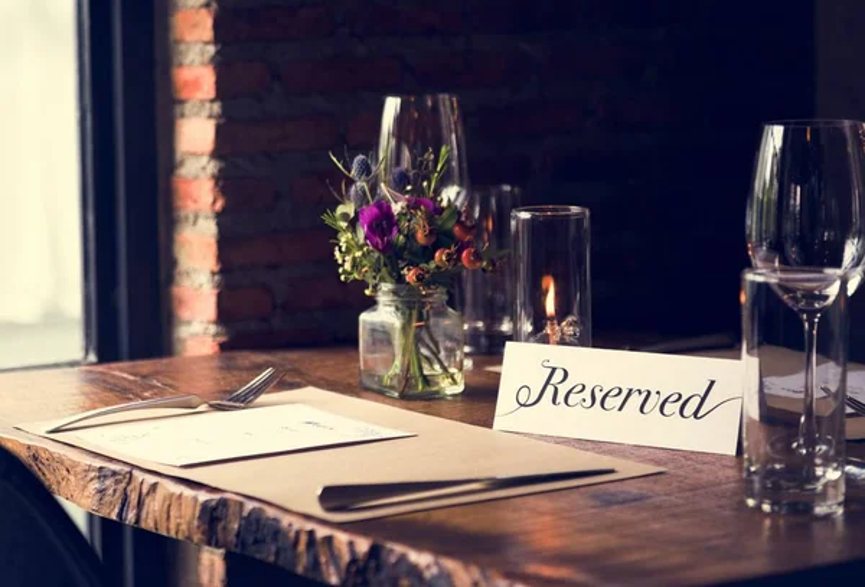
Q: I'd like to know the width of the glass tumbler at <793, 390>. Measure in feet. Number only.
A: 0.2
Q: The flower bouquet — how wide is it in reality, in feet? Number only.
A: 0.3
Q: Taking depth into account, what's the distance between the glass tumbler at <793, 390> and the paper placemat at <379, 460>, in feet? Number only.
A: 0.9
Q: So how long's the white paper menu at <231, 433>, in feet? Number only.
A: 0.7
